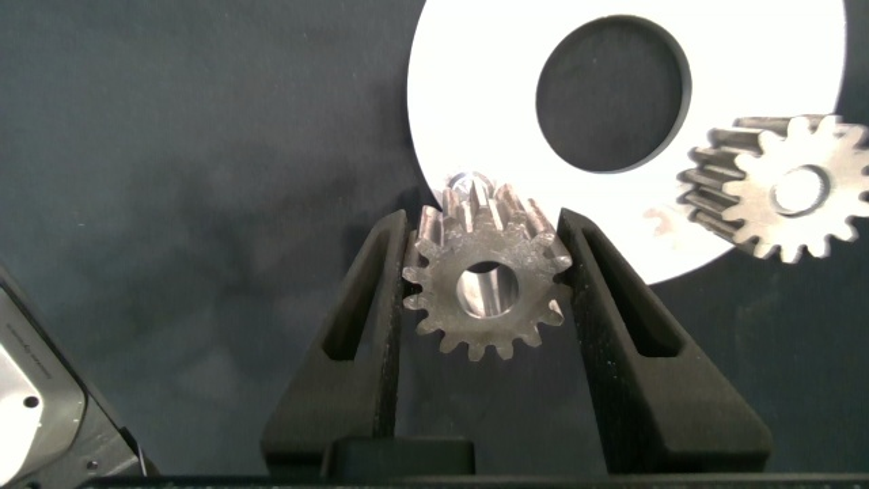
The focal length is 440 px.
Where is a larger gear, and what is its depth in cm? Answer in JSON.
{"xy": [780, 181], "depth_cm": 11.8}
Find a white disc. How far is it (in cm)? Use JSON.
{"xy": [762, 46], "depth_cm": 13.7}
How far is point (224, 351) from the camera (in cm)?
19.8
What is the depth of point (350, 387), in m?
0.071
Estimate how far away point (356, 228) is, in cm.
17.4
